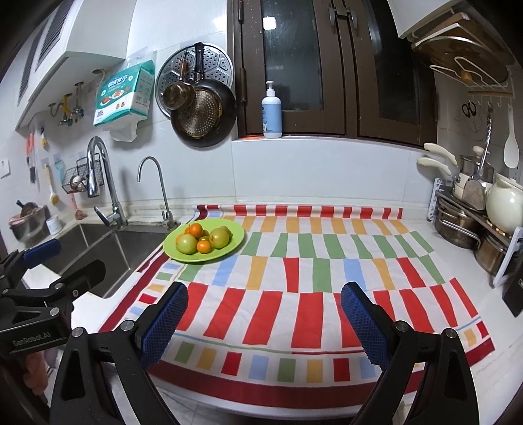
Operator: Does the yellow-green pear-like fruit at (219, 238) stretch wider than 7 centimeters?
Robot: no
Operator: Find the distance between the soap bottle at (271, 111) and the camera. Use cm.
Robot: About 54.0 centimeters from the camera.
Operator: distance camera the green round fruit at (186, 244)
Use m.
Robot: Approximately 0.454 meters.
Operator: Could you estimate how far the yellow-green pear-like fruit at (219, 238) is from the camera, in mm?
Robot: Depth: 470 millimeters.
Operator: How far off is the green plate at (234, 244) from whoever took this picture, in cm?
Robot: 48.4 centimeters from the camera.
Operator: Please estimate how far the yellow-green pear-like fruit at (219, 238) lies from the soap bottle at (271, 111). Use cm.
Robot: Looks like 40.1 centimeters.
